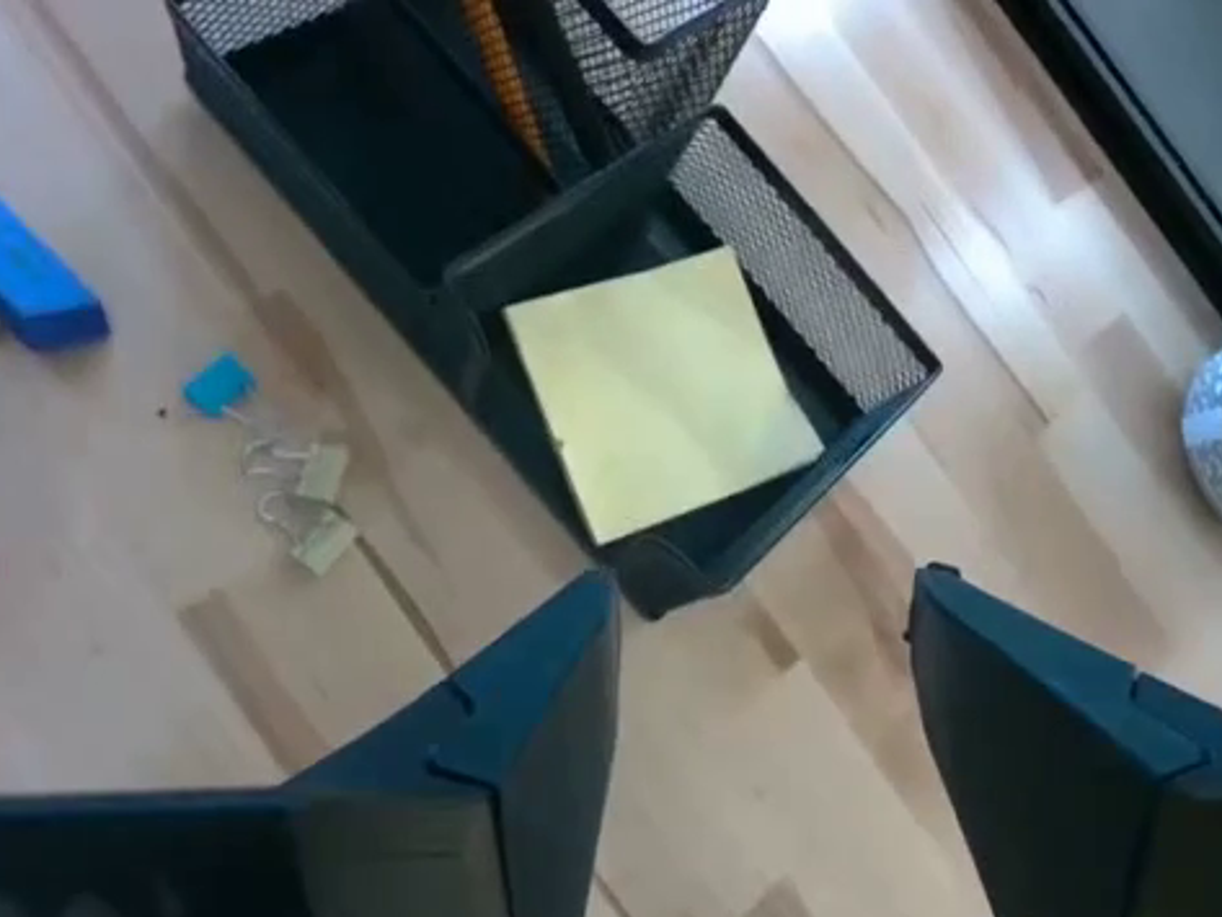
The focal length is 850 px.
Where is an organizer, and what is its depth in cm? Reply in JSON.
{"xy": [342, 86], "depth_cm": 25.6}
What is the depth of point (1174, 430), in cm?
35.3
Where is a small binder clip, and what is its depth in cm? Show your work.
Location: (321, 533)
Opposite edges: (274, 492), (338, 556)
Span in the image = sqrt((338 - 274)^2 + (556 - 492)^2) = 91 px
True span ≈ 2.4 cm
Distance from the camera = focal length * true span / span in the image = 850 * 2.4 / 91 = 22.4 cm
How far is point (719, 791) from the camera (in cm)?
24.2
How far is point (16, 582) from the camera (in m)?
0.20
